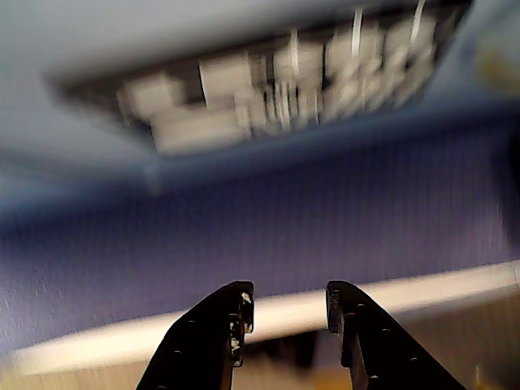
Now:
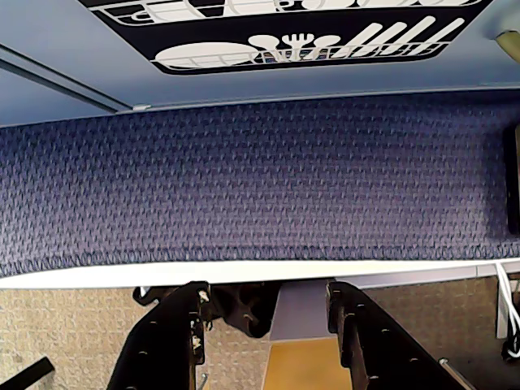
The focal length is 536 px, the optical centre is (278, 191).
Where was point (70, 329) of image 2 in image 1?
out of view
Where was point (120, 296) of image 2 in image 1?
out of view
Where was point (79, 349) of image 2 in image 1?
out of view
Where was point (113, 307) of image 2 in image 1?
out of view
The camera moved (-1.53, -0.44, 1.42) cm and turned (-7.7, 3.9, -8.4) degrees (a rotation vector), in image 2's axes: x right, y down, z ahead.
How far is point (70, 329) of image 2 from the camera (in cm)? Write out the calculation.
Same point in image 1: out of view, so can't triangulate
Depth: about 111.5 cm
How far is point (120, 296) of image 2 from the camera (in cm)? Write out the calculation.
Same point in image 1: out of view, so can't triangulate
Depth: about 109.3 cm
